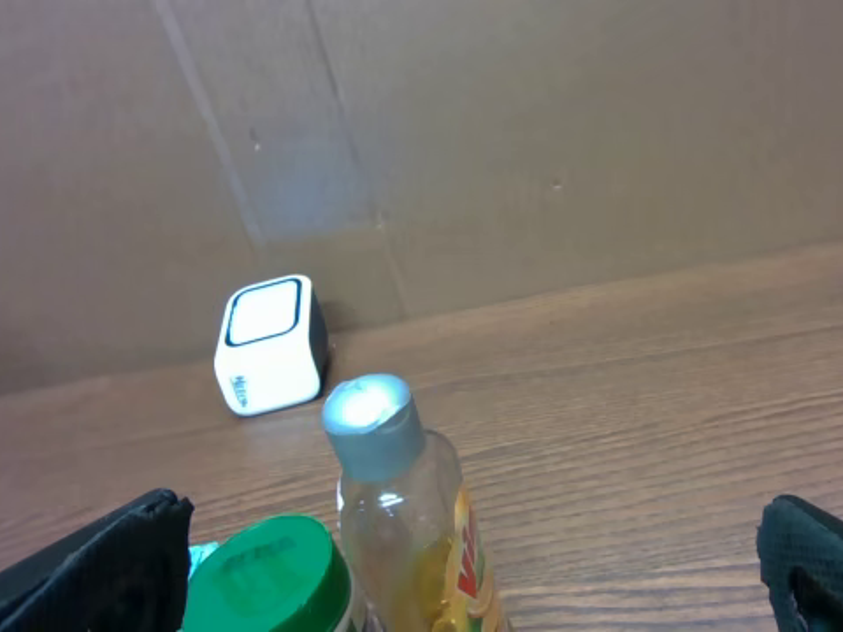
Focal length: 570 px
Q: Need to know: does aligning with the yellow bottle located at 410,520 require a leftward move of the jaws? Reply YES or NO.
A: YES
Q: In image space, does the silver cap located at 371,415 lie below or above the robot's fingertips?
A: above
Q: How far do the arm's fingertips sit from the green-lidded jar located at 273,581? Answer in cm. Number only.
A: 18
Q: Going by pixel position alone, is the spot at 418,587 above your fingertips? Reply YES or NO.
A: NO
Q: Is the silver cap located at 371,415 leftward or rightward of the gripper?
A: left
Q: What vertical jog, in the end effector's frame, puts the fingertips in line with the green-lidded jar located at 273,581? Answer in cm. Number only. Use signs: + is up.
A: -13
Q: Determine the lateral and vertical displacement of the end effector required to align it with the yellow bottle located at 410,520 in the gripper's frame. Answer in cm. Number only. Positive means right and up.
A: [-3, -7]
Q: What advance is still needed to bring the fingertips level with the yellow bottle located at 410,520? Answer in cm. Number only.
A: 7
